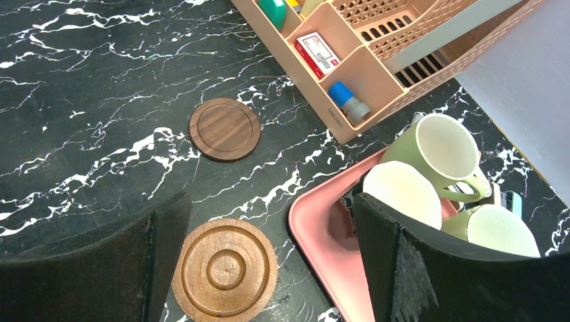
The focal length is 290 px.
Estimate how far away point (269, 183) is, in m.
0.362
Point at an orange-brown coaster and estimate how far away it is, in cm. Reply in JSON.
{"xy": [224, 280], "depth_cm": 30.3}
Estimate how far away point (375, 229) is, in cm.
11.4
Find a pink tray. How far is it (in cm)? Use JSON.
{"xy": [319, 214], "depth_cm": 35.9}
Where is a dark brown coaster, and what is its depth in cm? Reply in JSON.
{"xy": [224, 122], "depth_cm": 37.2}
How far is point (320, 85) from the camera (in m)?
0.399
